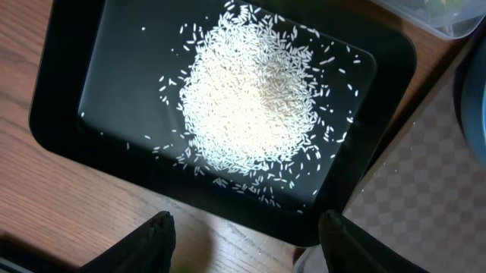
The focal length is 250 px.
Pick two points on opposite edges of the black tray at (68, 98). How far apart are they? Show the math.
True size: about 27.1 cm
Opposite edges: (49, 22), (376, 148)
Size in the image = sqrt((376 - 49)^2 + (148 - 22)^2) = 350 px
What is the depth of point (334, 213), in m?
0.088
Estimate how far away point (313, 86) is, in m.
0.221
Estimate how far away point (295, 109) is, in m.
0.224
